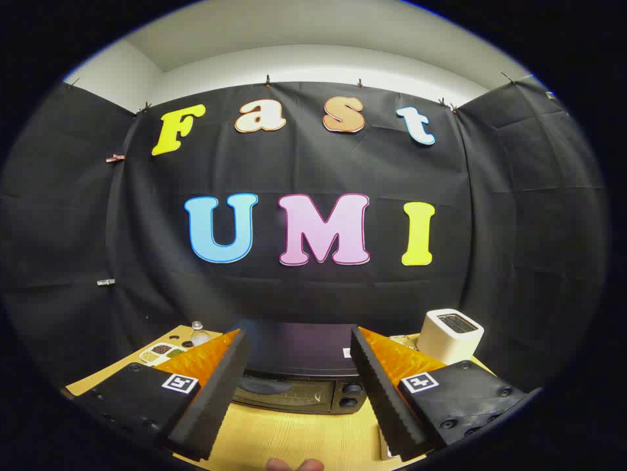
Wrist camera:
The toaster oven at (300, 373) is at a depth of 11.4in.
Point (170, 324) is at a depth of 30.3in.
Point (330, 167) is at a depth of 33.0in.
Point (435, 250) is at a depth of 33.8in.
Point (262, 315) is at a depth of 31.6in.
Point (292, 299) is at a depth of 32.0in.
